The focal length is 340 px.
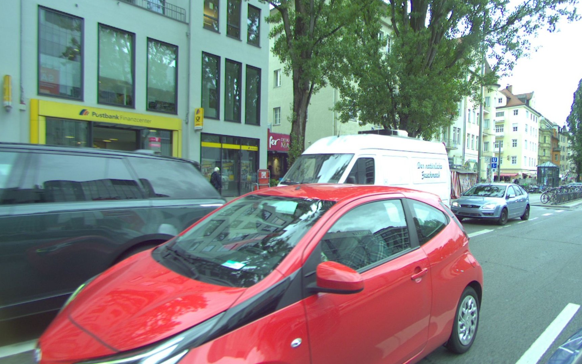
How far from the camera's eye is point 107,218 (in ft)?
11.0

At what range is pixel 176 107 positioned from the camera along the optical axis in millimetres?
17813

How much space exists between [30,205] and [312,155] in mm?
5351

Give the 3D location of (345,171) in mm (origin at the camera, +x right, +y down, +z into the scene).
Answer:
(1047, -183, 6367)

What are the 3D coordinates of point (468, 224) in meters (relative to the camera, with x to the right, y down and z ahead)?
(5.99, 1.39, 11.25)

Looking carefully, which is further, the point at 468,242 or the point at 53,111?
the point at 53,111

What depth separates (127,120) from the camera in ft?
52.9

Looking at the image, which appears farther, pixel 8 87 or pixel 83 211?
pixel 8 87

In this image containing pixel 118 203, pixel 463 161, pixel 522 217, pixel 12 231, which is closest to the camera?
pixel 12 231

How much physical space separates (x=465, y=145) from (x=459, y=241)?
4705 cm

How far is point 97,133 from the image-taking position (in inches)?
677

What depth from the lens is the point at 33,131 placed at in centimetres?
1382

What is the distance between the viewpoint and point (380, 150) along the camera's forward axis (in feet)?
23.0

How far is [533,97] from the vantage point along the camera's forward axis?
7747 centimetres

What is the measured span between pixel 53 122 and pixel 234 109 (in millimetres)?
10985

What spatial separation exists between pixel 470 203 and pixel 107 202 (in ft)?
39.0

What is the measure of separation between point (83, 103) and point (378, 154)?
13.9 metres

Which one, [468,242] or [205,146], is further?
[205,146]

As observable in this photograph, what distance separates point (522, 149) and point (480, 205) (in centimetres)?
7638

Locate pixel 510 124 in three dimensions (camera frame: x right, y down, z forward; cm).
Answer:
(4993, -1259, 7549)

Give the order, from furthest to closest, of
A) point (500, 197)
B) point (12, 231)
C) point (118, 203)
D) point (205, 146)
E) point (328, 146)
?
point (205, 146) → point (500, 197) → point (328, 146) → point (118, 203) → point (12, 231)

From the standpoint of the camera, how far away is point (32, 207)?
2.99 meters

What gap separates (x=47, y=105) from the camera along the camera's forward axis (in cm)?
1405
